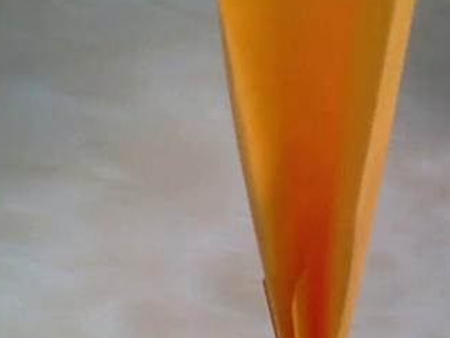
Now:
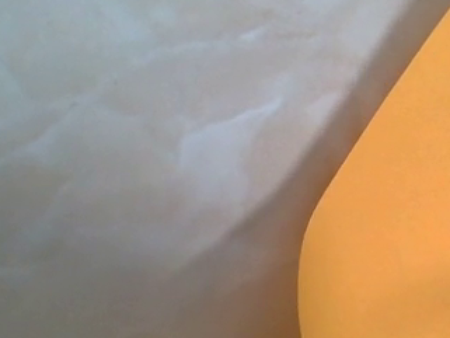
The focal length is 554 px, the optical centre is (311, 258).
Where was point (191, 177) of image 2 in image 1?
[103, 327]
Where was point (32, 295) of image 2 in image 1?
out of view
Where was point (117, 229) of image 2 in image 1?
out of view
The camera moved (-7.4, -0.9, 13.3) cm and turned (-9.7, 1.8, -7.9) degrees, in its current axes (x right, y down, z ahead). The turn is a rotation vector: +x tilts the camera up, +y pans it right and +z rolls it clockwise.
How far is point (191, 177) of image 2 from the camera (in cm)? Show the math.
Match in image 1: (103, 327)
Lens distortion: small
Corrected for the turn = (103, 327) rotated by (9.7, -1.8, 7.9) degrees = (82, 203)
Parallax in x = 82 - 191 = -109 px
Pixels from centre = 82 - 311 = -229 px
Depth = (focal length × move right - pixels from centre × move ahead) / parallax = (554 × (-7.4) - (-229) × 13.3) / (-109) = (-4099.6 - (-3045.7)) / (-109) = -1053.9 / (-109) = 9.7 cm
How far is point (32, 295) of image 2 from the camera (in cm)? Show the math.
Match in image 1: out of view, so can't triangulate
Estimated depth ≈ 8.3 cm
